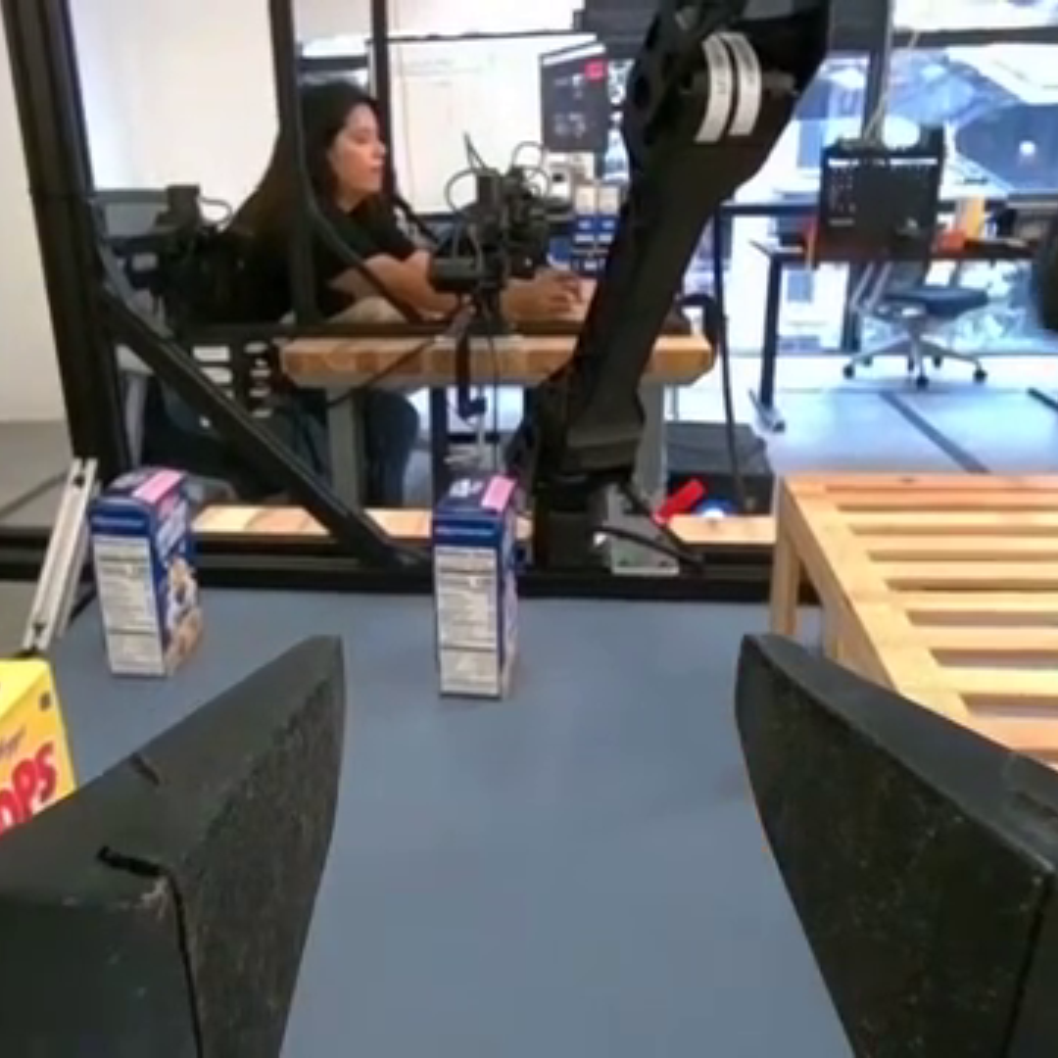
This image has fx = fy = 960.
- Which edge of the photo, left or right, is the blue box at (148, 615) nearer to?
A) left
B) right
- A
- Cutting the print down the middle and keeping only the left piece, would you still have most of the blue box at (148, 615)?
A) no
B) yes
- B
